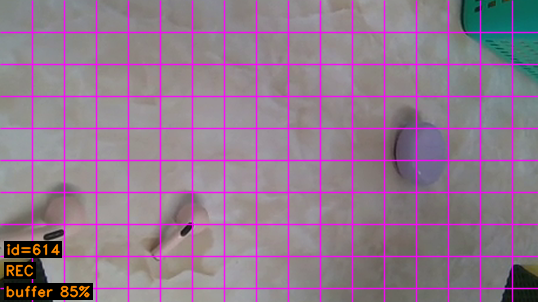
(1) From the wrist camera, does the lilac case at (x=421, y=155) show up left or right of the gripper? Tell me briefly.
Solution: Right.
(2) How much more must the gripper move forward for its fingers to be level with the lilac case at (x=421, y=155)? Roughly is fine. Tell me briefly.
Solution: Something like 0.22 m.
